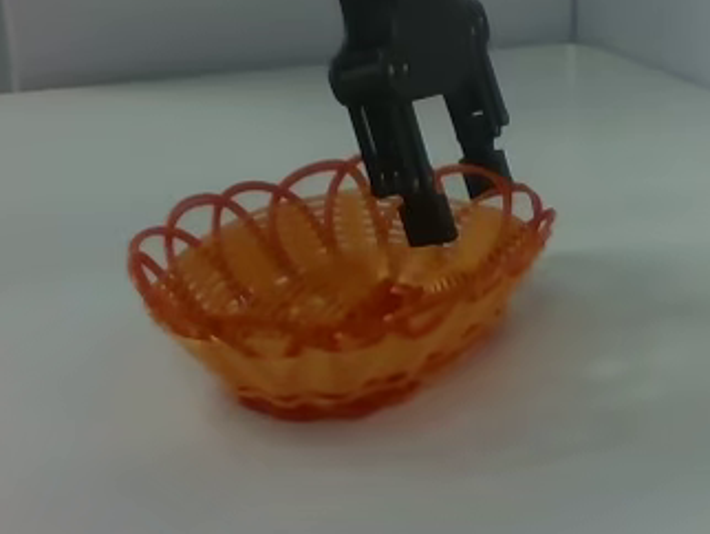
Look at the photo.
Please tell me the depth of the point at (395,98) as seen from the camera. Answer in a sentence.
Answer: The depth at the point at (395,98) is 43.7 centimeters.
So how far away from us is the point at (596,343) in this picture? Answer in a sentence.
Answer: From the viewpoint of this photo, the point at (596,343) is 47.5 centimeters away.
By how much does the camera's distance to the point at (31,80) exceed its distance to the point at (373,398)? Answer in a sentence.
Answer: Relative to the point at (373,398), the point at (31,80) is further back by 43.5 centimeters.
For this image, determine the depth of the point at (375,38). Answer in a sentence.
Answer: In this image, the depth of the point at (375,38) is roughly 43.5 centimeters.
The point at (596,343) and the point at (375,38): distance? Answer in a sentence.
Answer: The distance from the point at (596,343) to the point at (375,38) is 13.5 centimeters.
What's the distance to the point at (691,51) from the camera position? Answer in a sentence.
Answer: Along the camera's viewing axis, the point at (691,51) is 84.5 centimeters out.
